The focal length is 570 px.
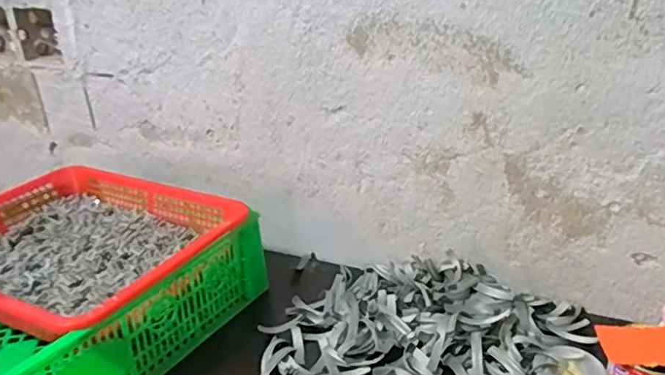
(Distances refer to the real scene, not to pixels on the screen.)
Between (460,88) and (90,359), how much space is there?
0.421m

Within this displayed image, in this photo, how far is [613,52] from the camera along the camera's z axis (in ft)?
1.627

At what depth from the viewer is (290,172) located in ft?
2.344

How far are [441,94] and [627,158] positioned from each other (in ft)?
0.644

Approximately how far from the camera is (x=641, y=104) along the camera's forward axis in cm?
50.1

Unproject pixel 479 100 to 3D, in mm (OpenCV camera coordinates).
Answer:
(153, -89, 571)

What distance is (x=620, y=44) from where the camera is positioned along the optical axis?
19.33 inches

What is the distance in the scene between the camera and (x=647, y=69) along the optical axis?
488 mm

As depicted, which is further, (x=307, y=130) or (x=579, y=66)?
(x=307, y=130)

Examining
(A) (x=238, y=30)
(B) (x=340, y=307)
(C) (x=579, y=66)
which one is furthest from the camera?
(A) (x=238, y=30)

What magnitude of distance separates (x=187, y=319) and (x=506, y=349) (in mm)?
318

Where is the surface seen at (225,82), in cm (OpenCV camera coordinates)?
(-12.7, -12.6, 71.5)

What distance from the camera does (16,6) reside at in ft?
2.720

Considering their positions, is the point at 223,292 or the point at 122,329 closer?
the point at 122,329

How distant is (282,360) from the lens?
1.816ft

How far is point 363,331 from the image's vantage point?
0.577 metres

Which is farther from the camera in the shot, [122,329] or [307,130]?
[307,130]

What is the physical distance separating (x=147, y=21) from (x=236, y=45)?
0.406 ft

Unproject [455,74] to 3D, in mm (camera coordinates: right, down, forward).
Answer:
(128, -115, 573)

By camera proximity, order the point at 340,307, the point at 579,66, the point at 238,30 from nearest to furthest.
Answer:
the point at 579,66 < the point at 340,307 < the point at 238,30

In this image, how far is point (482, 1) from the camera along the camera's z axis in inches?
21.04

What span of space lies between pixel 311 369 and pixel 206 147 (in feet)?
1.147

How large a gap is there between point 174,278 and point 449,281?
27.4 cm
